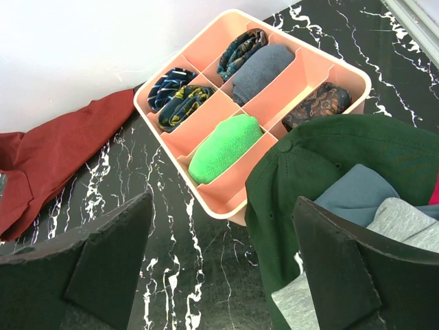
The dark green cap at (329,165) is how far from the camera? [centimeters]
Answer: 25.9
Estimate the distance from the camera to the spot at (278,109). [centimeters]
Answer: 40.8
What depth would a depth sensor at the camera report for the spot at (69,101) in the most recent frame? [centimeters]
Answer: 63.9
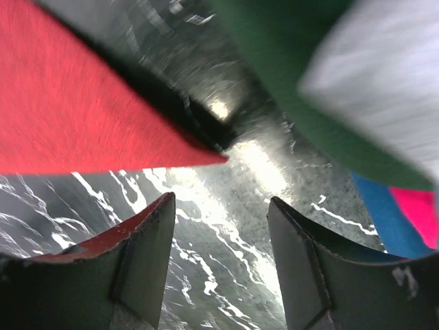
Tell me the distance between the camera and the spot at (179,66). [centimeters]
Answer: 16.0
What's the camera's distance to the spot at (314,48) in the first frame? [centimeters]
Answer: 33.8
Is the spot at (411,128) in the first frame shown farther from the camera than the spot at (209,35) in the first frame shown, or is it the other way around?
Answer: spot at (209,35) in the first frame shown
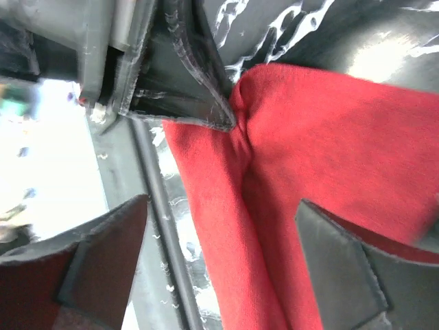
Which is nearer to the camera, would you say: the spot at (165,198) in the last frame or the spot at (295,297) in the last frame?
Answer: spot at (295,297) in the last frame
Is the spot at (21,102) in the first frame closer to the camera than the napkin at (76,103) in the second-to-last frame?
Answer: no
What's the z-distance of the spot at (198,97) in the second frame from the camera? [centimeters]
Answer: 16.6
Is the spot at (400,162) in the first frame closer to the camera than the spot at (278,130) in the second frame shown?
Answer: no
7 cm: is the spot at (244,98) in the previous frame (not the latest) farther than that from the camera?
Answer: yes
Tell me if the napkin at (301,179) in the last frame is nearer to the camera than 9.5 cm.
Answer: no
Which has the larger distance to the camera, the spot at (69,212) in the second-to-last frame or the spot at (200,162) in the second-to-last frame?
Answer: spot at (69,212) in the second-to-last frame
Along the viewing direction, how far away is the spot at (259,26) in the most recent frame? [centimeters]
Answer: 19.4
